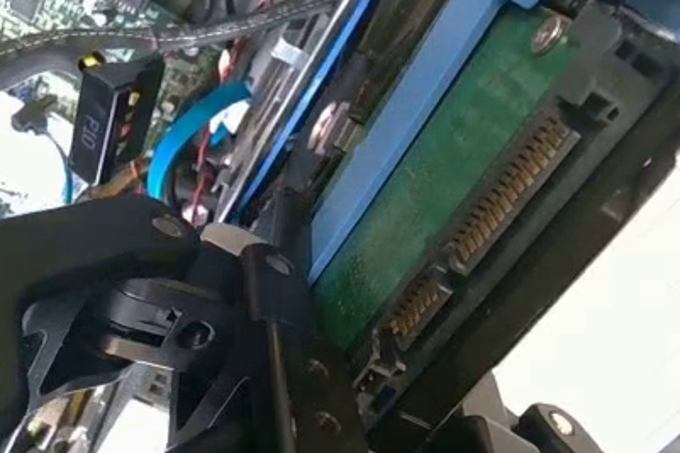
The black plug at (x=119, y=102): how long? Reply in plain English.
The longest measurement of the black plug at (x=119, y=102) is around 2.3 centimetres.
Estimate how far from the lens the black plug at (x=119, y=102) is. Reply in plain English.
The black plug at (x=119, y=102) sits 11.9 centimetres from the camera.
